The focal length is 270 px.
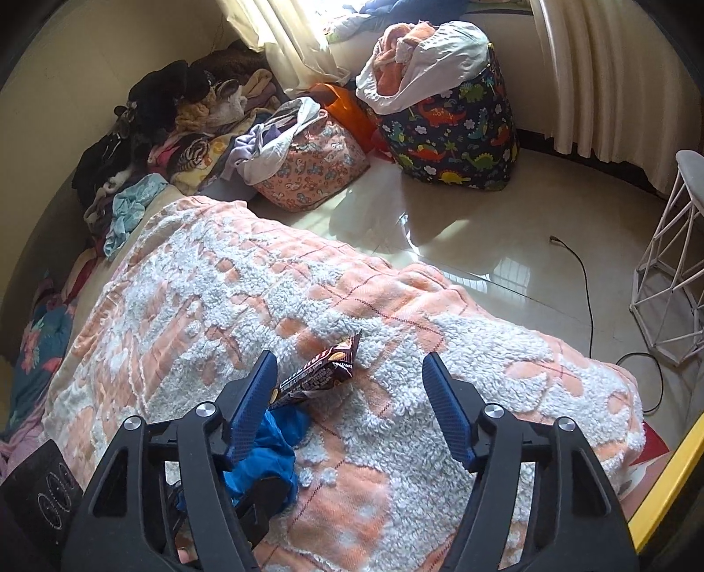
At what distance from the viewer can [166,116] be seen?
3.120ft

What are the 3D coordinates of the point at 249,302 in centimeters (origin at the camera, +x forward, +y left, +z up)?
(20.2, 7.9, -1.1)

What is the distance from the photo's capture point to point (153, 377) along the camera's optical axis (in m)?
0.197

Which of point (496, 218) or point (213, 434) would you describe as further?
point (496, 218)

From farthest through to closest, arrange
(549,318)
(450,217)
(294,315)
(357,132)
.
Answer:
(357,132) > (450,217) > (549,318) > (294,315)

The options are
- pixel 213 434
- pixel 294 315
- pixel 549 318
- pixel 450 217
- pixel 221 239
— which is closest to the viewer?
pixel 213 434

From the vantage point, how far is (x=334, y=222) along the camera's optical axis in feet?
3.585

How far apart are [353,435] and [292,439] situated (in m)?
0.036

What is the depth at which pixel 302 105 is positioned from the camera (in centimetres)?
100.1

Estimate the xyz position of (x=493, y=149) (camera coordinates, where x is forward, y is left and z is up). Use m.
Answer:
(0.708, -0.467, 0.457)

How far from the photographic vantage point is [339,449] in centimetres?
12.6

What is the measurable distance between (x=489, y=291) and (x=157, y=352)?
742 millimetres

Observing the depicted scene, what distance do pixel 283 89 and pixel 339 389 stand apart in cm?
163.4

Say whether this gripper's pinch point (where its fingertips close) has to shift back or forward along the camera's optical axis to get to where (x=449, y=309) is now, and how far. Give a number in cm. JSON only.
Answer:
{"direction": "forward", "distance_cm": 3.2}

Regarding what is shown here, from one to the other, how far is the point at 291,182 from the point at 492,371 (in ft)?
3.692

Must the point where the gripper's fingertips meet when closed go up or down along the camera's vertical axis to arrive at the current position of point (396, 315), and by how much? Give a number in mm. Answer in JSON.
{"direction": "up", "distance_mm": 20}

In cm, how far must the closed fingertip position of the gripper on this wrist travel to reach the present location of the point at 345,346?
1.6

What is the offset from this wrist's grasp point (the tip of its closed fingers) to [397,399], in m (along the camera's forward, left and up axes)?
(0.001, -0.023, -0.020)

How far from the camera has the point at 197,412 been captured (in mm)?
69

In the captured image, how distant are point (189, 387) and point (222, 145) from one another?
4.658 ft

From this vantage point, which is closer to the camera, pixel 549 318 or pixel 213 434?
pixel 213 434

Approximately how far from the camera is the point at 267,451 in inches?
4.53

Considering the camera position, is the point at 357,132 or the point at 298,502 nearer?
the point at 298,502

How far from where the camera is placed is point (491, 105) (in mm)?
597

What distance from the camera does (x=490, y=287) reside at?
0.681m

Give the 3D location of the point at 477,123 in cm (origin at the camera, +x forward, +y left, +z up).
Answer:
(63.7, -38.3, 49.8)

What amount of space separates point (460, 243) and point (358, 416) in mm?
772
